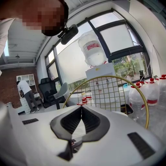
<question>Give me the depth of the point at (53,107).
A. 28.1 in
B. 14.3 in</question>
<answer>A.</answer>
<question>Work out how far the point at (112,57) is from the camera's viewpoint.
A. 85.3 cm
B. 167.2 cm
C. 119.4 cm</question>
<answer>A.</answer>
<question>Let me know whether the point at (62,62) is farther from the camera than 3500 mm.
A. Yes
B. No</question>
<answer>B.</answer>
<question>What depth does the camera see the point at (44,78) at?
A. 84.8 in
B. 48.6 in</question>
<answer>B.</answer>
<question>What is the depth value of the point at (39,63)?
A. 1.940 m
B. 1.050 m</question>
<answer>A.</answer>
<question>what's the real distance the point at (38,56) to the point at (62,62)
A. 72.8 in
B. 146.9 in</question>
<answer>A.</answer>
